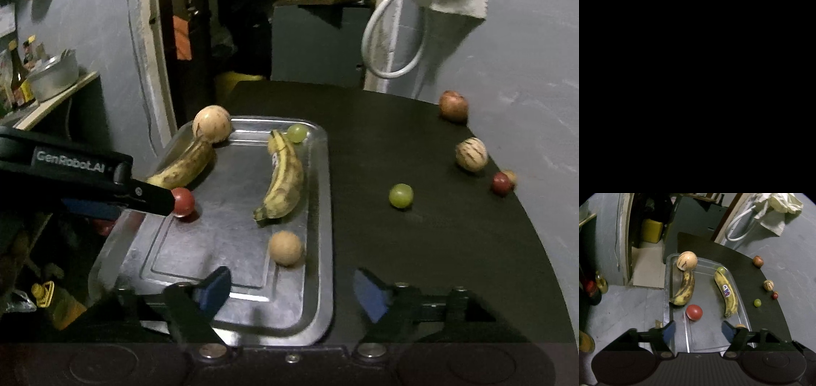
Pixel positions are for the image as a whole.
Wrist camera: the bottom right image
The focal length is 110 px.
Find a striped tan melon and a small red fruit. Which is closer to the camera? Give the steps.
Striped tan melon: at (687, 260), depth ~ 25.5 cm
Small red fruit: at (774, 295), depth ~ 41.2 cm
Depths: 25.5 < 41.2
Answer: striped tan melon
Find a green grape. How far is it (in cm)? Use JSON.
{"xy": [757, 302], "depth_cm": 31.7}
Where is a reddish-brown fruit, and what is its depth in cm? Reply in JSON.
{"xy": [758, 261], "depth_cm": 51.1}
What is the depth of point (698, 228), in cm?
99.5
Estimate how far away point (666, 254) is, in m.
1.232
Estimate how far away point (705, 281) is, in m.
0.298
